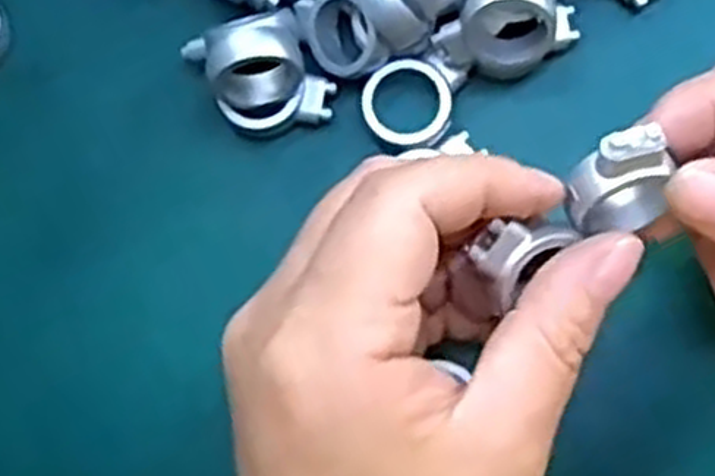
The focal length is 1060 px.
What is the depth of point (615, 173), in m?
0.227
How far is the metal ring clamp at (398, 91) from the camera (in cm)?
30.8
